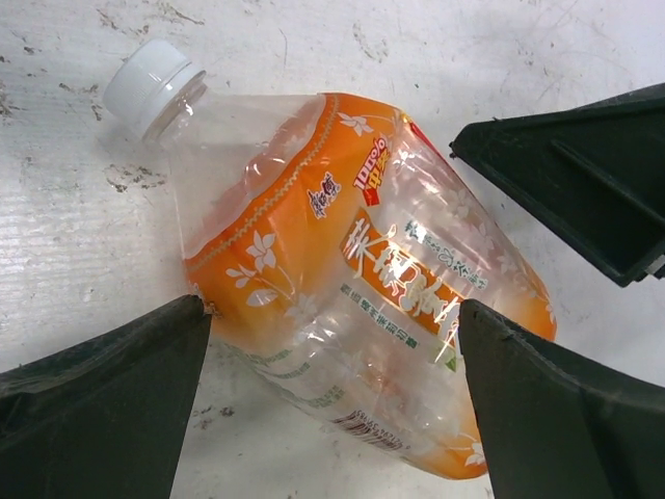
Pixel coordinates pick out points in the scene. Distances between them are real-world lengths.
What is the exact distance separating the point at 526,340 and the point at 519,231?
22.2 cm

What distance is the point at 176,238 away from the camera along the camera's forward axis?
0.601 feet

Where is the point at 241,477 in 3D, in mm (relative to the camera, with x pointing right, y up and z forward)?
(-37, -94, 185)

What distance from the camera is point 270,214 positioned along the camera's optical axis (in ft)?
0.44

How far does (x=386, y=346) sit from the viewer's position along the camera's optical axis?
0.15m

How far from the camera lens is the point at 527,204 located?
165 mm

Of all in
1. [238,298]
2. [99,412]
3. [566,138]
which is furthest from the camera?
[566,138]

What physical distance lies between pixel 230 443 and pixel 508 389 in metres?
0.13

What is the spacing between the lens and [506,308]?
0.17 m

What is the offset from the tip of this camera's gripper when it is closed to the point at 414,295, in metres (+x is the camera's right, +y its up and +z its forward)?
(0.029, 0.003, 0.008)

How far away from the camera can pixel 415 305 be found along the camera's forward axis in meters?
0.16

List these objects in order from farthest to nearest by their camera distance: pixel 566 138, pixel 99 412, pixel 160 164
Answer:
1. pixel 160 164
2. pixel 566 138
3. pixel 99 412

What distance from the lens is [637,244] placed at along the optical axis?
0.15 meters

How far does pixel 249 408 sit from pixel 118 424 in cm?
10.2

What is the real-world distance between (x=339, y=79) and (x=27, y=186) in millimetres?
152

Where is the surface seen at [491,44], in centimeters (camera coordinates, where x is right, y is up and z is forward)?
(11.3, 14.5, 31.4)

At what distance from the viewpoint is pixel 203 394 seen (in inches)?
7.12

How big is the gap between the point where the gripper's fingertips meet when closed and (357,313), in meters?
0.01

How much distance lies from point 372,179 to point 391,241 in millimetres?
22

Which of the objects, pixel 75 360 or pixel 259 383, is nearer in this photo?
pixel 75 360

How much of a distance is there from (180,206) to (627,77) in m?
0.45

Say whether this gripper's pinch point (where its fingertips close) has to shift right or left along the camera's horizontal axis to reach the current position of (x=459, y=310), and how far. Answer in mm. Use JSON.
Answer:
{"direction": "right", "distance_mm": 43}

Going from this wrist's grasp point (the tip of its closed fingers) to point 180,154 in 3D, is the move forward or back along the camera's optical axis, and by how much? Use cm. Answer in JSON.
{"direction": "forward", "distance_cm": 2.6}

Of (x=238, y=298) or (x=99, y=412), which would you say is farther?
(x=238, y=298)

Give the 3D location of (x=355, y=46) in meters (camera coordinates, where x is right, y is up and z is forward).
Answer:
(0.013, 0.111, 0.247)

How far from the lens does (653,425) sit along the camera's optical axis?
52 millimetres
